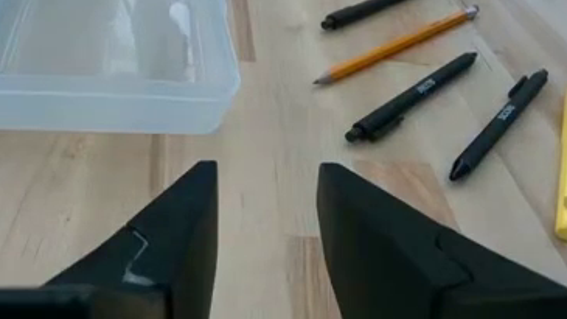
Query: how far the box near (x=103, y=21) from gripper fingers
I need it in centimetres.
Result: about 26.1cm
